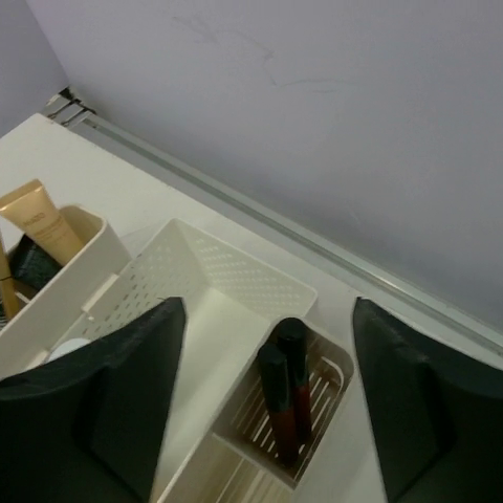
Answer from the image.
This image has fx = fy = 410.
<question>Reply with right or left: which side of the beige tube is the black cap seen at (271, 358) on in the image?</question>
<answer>right</answer>
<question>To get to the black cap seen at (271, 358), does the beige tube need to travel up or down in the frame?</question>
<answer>down</answer>
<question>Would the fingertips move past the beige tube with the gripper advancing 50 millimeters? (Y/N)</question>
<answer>N.</answer>
